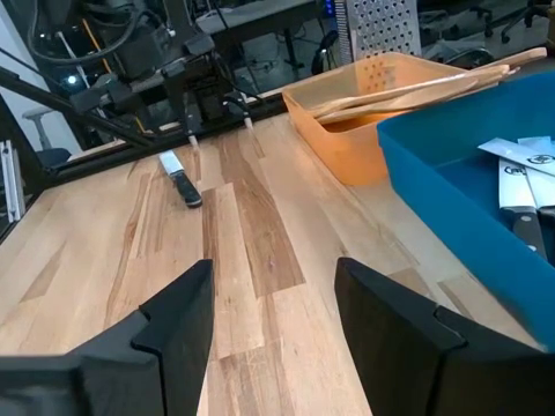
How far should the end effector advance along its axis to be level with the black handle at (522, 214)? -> 6.9 inches.
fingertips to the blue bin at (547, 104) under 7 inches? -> Nope.
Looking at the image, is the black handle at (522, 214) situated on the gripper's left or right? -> Right.
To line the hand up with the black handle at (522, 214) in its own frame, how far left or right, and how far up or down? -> Right by 8.1 inches, then down by 2.0 inches.
